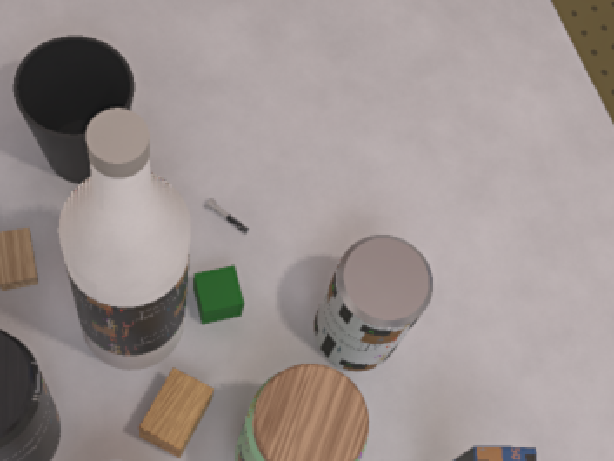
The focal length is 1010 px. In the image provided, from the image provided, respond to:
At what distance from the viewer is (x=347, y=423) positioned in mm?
616

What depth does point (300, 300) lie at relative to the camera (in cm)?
78.8

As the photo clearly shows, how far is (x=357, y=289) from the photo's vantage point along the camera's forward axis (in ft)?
2.187

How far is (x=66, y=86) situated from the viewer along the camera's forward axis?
2.544 feet

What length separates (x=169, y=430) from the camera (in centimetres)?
70.1

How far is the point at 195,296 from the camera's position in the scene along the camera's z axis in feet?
2.536

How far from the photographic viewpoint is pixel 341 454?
608 mm
